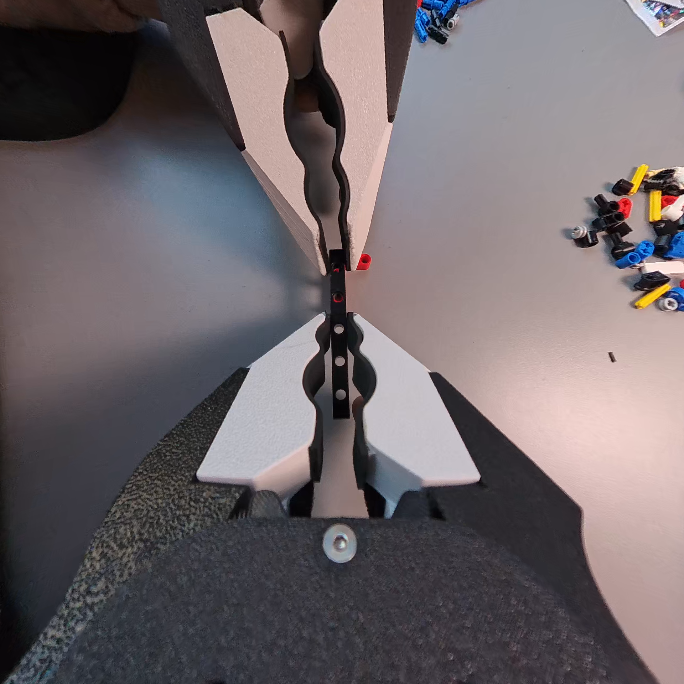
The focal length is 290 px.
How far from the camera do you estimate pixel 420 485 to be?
63mm

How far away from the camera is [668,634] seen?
143 mm

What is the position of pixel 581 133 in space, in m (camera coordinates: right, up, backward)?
(0.166, 0.144, -0.199)

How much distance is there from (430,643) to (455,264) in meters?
0.18

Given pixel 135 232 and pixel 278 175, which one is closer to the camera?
pixel 278 175

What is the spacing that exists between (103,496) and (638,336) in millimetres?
319

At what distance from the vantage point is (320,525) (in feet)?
0.17

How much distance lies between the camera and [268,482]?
2.52 inches

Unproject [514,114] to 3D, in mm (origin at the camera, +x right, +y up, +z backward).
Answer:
(121, 160, -201)

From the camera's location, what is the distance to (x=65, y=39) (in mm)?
188

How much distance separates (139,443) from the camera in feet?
0.53

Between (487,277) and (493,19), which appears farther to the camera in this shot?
(493,19)

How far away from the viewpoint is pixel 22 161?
0.634 ft

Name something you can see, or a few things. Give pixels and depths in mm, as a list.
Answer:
- booklet [662,15]: 215 mm

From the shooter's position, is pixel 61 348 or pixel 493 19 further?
pixel 493 19

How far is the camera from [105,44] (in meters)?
0.20

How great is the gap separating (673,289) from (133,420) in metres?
0.33

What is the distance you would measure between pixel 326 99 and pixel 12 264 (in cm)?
21.4
